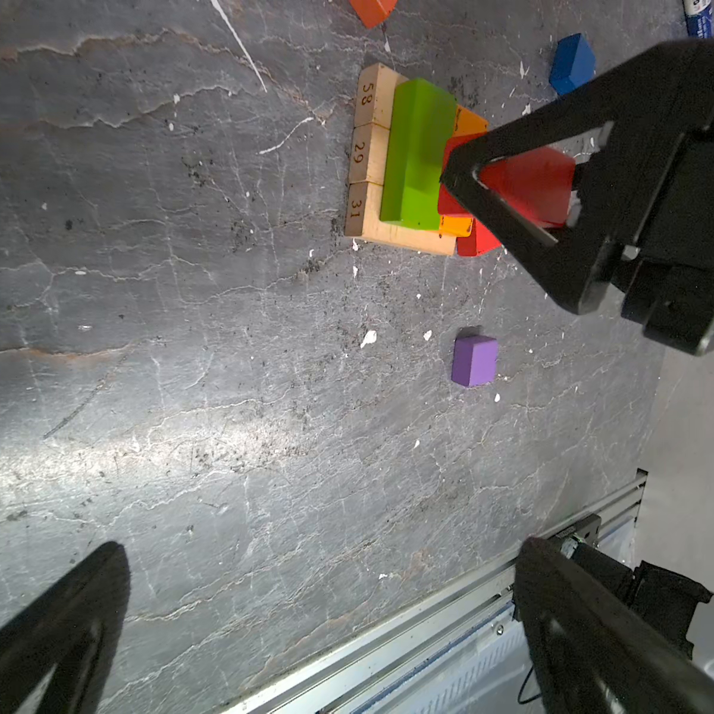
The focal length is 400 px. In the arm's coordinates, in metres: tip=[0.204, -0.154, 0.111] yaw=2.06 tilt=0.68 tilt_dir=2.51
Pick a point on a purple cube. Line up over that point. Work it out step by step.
Purple cube: pixel (477, 350)
Going straight down, the gripper lands at: (182, 423)
Gap right in the picture ≈ 0.196 m
Gap up in the picture ≈ 0.008 m
Picture right, in the arm's axes = (cos(yaw), sin(yaw)) = (cos(2.06), sin(2.06)) = (-0.470, 0.883)
Picture up, in the arm's axes = (-sin(yaw), cos(yaw)) = (-0.883, -0.470)
Move = gap right × picture right + gap up × picture up = 0.196 × (-0.470, 0.883) + 0.008 × (-0.883, -0.470) = (-0.099, 0.169) m
Goal = tip + move = (0.204, -0.154) + (-0.099, 0.169) = (0.105, 0.015) m
Distance to move = √((-0.099)² + 0.169²) = 0.196 m
Already lined up (within 0.02 m)? 0.196 ≥ 0.02, so no
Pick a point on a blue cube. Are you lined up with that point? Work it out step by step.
Blue cube: pixel (572, 70)
Going straight down, the gripper lands at: (182, 423)
Gap right in the picture ≈ 0.278 m
Gap up in the picture ≈ 0.188 m
Picture right, in the arm's axes = (cos(yaw), sin(yaw)) = (cos(2.06), sin(2.06)) = (-0.470, 0.883)
Picture up, in the arm's axes = (-sin(yaw), cos(yaw)) = (-0.883, -0.470)
Move = gap right × picture right + gap up × picture up = 0.278 × (-0.470, 0.883) + 0.188 × (-0.883, -0.470) = (-0.297, 0.157) m
Goal = tip + move = (0.204, -0.154) + (-0.297, 0.157) = (-0.093, 0.003) m
Distance to move = √((-0.297)² + 0.157²) = 0.336 m
Lined up (within 0.02 m)? 0.336 ≥ 0.02, so no
